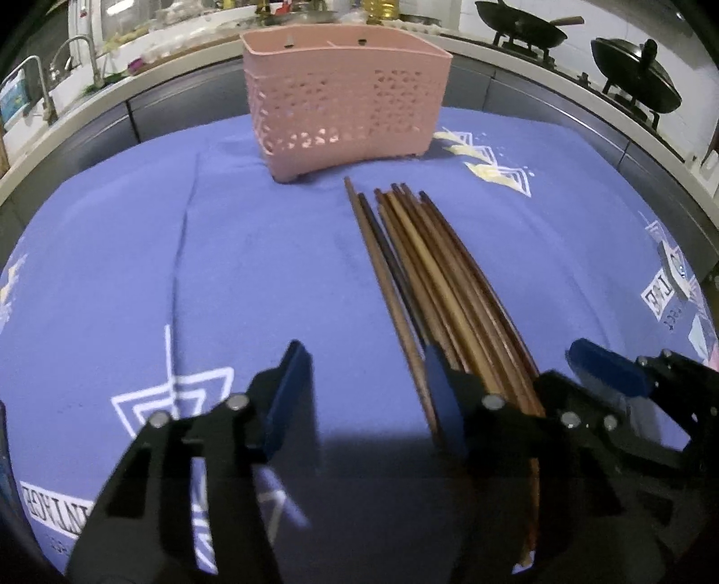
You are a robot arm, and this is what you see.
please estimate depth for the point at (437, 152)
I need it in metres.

0.254 m, roughly.

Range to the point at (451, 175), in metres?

It's about 0.225 m away.

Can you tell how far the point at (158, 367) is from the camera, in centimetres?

Roughly 11.3 cm.

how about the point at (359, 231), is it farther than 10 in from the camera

Nope

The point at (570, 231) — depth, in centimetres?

The depth is 20.3 cm.

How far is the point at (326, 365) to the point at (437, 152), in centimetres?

My estimate is 23.5 cm.

